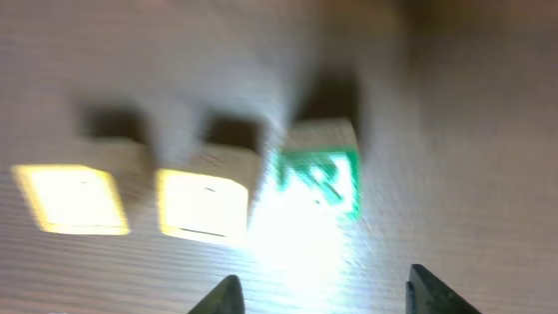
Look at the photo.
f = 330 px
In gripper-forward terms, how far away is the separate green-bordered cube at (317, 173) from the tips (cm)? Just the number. 3.8
